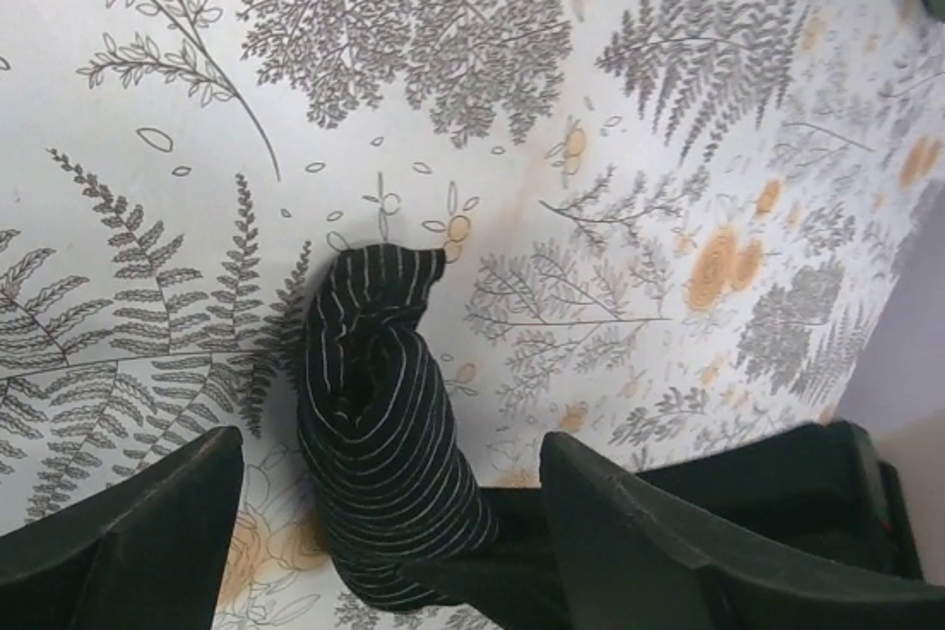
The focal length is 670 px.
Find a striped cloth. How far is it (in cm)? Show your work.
Position in the image: (399, 500)
Endpoints: (302, 446), (452, 417)
Size in pixels = √((452 − 302)² + (446 − 417)²) = 153 px
True size ≈ 4.5 cm
Distance from the camera = focal length × true size / size in pixels = 670 × 4.5 / 153 = 19.7 cm
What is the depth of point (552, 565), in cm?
19.2
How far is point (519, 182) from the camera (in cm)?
23.4
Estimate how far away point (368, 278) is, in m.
0.196
